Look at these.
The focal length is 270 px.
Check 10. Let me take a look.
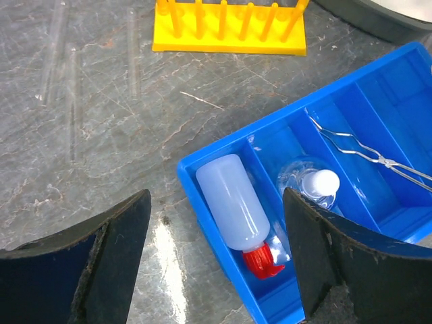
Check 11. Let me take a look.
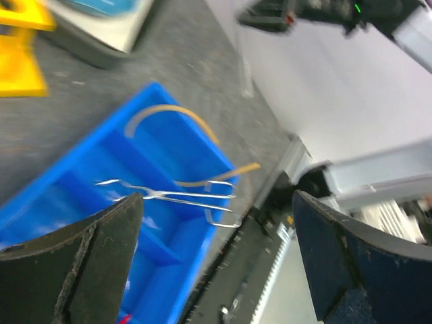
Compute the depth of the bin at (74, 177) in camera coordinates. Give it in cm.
approximately 29 cm
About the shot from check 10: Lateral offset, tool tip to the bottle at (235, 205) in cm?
right by 2 cm
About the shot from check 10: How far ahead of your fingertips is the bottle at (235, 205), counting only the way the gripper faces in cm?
approximately 7 cm
